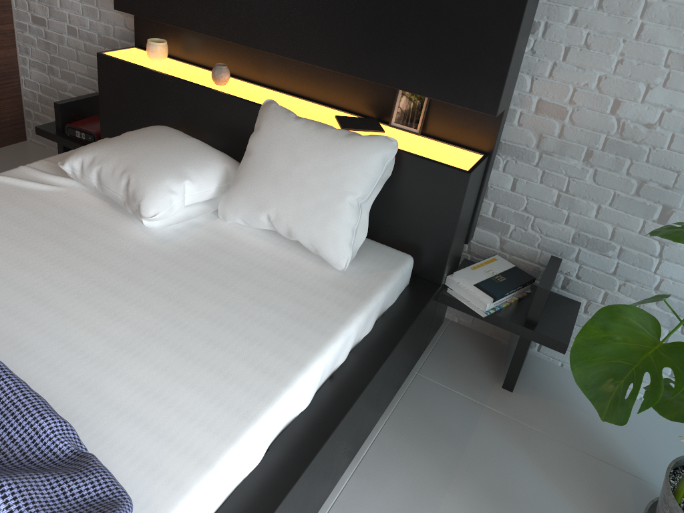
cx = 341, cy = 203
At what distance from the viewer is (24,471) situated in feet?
3.24

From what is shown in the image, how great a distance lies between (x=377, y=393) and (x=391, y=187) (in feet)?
2.25

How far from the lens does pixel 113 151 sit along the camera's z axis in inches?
80.2

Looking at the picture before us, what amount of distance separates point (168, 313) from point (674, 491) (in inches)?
55.2

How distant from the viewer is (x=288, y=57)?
217 centimetres

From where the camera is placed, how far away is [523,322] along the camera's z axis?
6.54 feet

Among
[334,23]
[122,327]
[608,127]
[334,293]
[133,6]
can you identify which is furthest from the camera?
[133,6]

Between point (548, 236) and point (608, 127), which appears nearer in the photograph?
point (608, 127)

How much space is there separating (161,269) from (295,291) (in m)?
0.40

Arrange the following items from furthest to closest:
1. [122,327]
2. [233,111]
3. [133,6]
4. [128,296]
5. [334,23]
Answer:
[133,6] > [233,111] > [334,23] > [128,296] > [122,327]

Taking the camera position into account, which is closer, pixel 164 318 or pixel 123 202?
pixel 164 318

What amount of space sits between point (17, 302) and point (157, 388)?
19.4 inches

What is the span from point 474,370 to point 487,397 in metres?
0.13

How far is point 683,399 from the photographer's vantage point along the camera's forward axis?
1.59 m

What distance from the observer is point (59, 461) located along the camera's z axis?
3.40ft

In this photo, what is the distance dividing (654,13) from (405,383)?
1430 mm

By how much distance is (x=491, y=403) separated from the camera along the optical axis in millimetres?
2065

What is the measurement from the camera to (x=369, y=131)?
2.08 m

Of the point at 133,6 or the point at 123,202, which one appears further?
the point at 133,6

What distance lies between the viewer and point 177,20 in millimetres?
2361

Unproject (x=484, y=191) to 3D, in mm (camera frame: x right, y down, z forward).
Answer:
(520, -45, 2151)

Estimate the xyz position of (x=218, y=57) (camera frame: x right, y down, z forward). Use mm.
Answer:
(-515, -613, 2465)

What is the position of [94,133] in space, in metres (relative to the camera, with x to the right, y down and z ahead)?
(-1.14, -0.32, 2.72)
